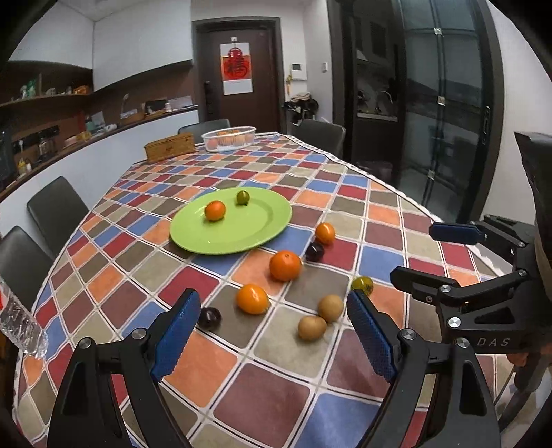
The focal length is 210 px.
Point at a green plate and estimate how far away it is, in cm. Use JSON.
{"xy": [262, 226], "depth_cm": 36.2}
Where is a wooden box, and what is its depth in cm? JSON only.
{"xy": [169, 146], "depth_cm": 88.6}
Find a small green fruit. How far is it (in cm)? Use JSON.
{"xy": [243, 197], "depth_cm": 41.9}
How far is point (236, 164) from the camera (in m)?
0.693
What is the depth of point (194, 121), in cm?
172.9
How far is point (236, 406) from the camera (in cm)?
14.3
